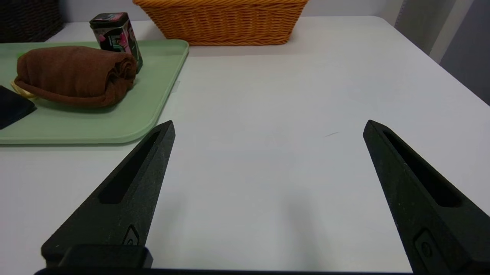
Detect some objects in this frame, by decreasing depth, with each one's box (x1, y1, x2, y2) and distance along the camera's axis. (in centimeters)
1. orange wicker basket: [133, 0, 308, 45]; 41.6 cm
2. green tray: [0, 40, 188, 144]; 29.1 cm
3. brown cloth: [15, 46, 137, 108]; 27.9 cm

